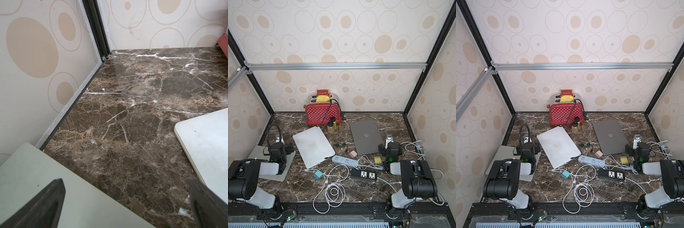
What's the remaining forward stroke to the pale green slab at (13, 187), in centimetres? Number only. 5.2
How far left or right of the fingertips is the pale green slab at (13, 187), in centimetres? left 15.5
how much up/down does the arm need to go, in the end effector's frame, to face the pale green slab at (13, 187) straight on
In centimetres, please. down 7.8
